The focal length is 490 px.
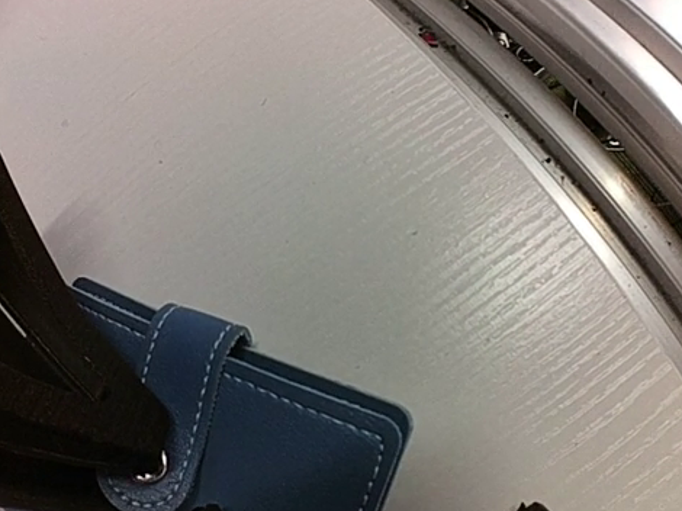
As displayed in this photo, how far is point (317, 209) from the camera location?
0.126 m

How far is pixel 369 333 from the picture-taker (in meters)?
0.113

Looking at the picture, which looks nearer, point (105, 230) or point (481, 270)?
point (481, 270)

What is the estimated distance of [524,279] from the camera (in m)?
0.108

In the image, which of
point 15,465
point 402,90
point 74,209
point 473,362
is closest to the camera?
point 15,465

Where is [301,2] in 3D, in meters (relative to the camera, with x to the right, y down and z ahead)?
(-0.014, -0.083, 0.148)

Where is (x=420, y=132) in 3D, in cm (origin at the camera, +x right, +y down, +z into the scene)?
(2.0, -3.2, 12.4)

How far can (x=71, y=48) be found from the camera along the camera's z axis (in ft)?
0.580

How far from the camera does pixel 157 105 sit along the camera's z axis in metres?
0.151

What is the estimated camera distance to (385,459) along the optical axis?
0.304 feet

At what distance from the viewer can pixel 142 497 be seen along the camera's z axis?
9.2 centimetres

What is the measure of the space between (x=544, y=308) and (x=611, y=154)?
2.01 inches

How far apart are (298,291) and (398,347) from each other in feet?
0.093

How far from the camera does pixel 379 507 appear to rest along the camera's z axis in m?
0.092

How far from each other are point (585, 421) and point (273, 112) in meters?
0.114

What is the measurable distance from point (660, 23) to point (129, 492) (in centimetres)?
17.2

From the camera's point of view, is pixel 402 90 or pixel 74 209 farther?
pixel 74 209

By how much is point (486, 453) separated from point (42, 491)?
3.76 inches

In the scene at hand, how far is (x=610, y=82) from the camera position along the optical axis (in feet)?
0.362

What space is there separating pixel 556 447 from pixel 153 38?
18.2 centimetres

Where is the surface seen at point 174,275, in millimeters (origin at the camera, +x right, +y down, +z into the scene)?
(-46, 5, 131)

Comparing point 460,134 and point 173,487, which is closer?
point 173,487

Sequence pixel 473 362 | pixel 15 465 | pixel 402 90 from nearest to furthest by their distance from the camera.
pixel 15 465, pixel 473 362, pixel 402 90
